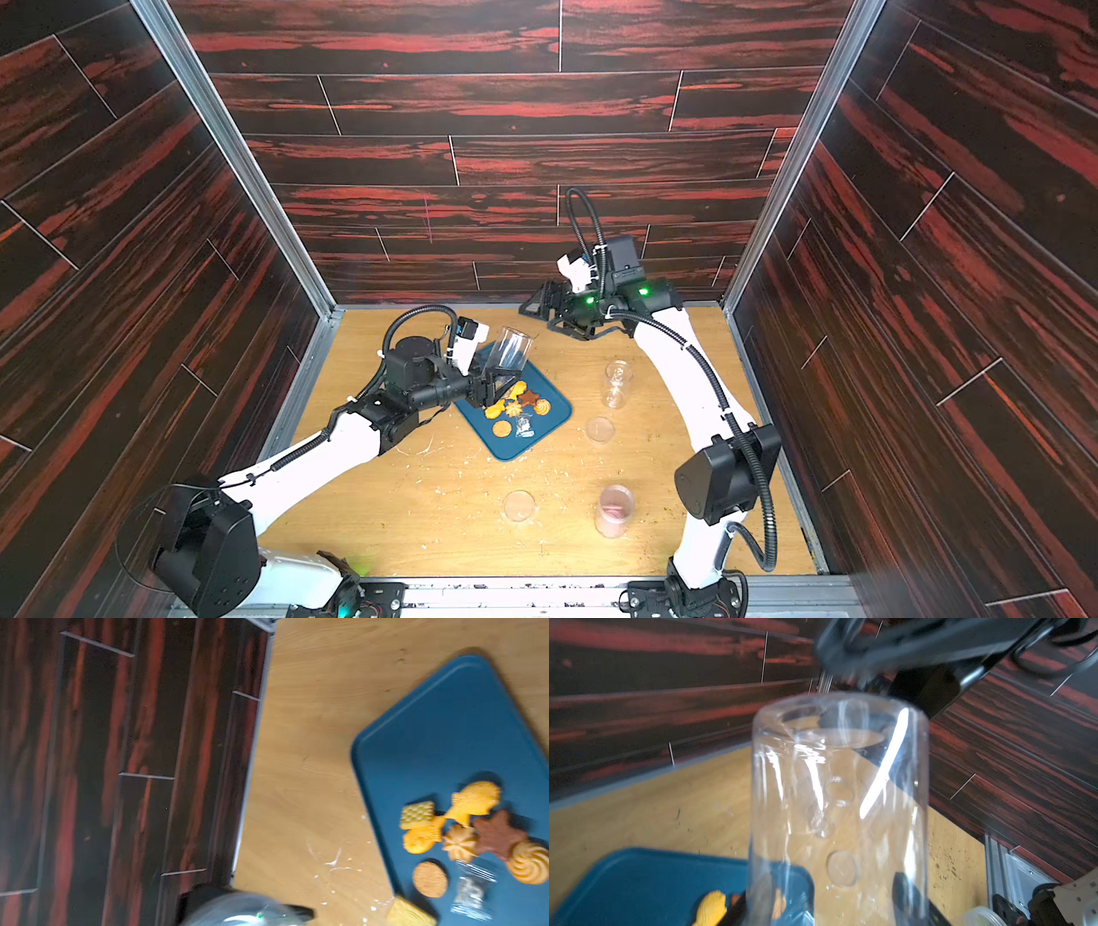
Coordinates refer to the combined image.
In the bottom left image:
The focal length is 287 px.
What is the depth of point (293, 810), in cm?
59.0
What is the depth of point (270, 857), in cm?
63.3
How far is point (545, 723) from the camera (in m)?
0.300
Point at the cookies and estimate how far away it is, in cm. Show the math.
Pixel: (460, 843)
Endpoints: (459, 860), (460, 826)
Span in the image = √((460 - 459)² + (860 - 826)²) = 34 px
Physical span ≈ 3.9 cm
Distance from the camera = focal length · physical span / span in the image = 287 · 3.9 / 34 = 32.9 cm
